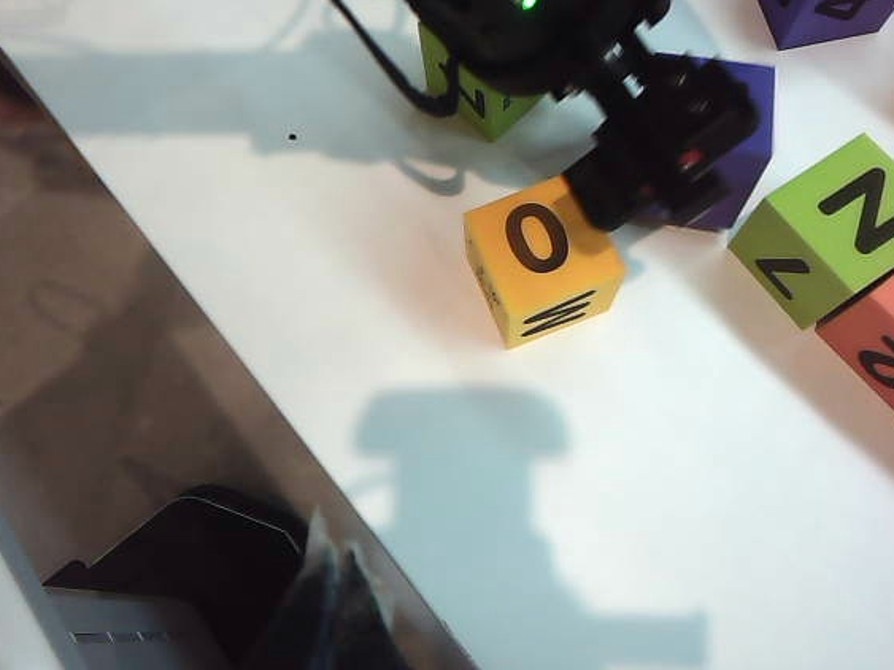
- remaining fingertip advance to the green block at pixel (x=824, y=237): 7in
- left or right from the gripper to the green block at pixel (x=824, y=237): Right
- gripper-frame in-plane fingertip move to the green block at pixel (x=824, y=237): 7in right, 2in down
